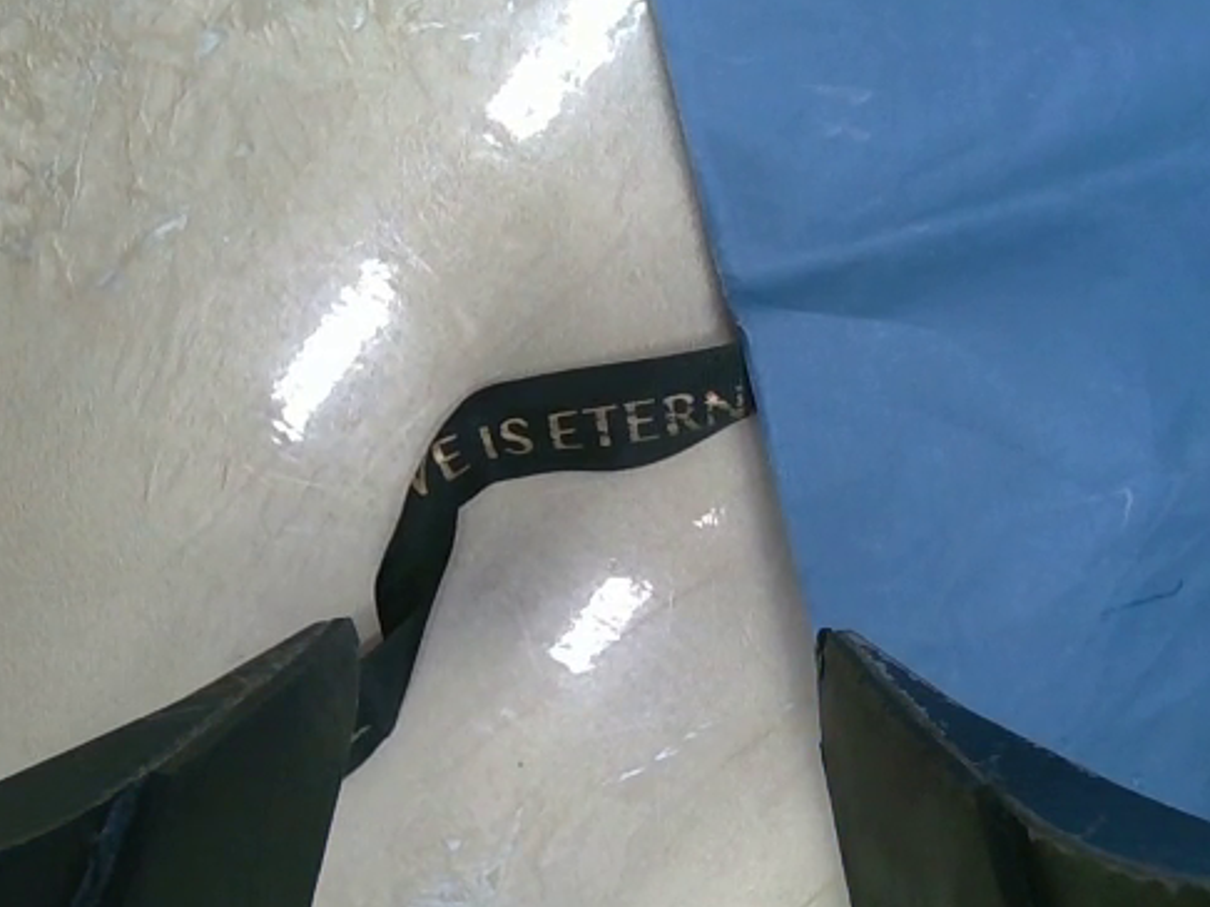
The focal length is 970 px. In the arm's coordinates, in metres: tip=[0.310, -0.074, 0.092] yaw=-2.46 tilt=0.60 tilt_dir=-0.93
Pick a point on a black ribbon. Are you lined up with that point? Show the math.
Black ribbon: pixel (626, 414)
Going straight down, the gripper lands at: (588, 511)
Gap right in the image ≈ 0.009 m
Gap up in the image ≈ 0.024 m
Image right, in the arm's axes = (cos(yaw), sin(yaw)) = (cos(-2.46), sin(-2.46)) = (-0.777, -0.630)
Image up, in the arm's axes = (-sin(yaw), cos(yaw)) = (0.630, -0.777)
Move = gap right × image right + gap up × image up = 0.009 × (-0.777, -0.630) + 0.024 × (0.630, -0.777) = (0.008, -0.024) m
New position = tip + move = (0.310, -0.074) + (0.008, -0.024) = (0.318, -0.098) m
Length of the move = √(0.008² + (-0.024)²) = 0.025 m
Lined up (within 0.02 m)? 0.025 ≥ 0.02, so no
